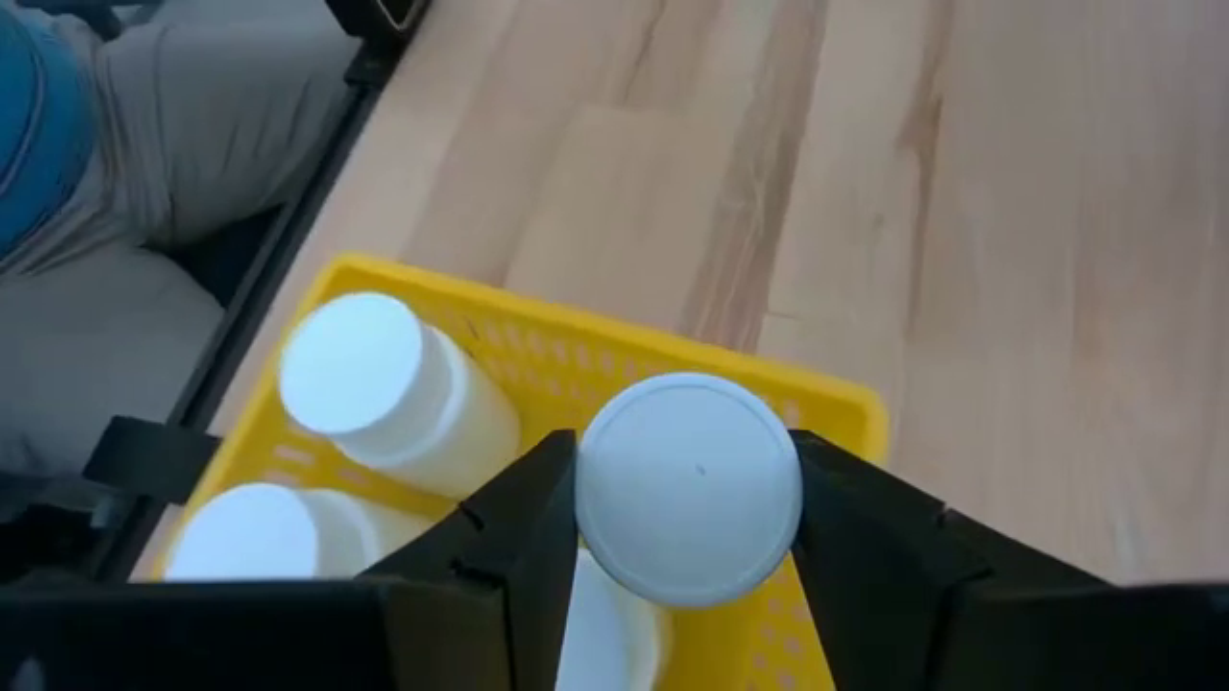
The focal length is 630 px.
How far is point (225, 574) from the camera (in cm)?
13.2
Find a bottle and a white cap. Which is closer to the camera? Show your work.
Bottle: at (386, 390), depth ≈ 14.3 cm
White cap: at (688, 473), depth ≈ 9.2 cm
Depths: 9.2 < 14.3
Closer: white cap
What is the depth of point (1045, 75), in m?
0.228
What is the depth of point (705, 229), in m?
0.226
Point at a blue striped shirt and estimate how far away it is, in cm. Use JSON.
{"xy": [45, 93], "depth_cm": 61.2}
